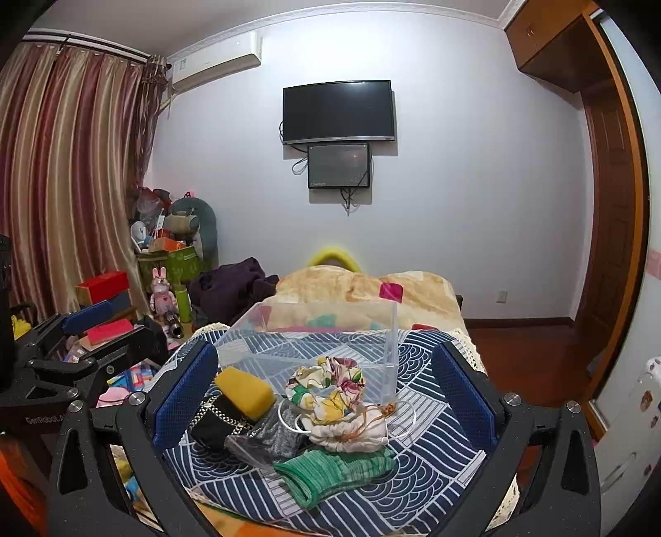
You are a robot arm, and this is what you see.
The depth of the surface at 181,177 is 1.82 m.
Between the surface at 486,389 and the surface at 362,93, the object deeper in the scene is the surface at 362,93.
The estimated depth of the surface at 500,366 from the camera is 1.25 m.
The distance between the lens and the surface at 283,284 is 1.01 m.
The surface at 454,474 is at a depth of 0.17 m.
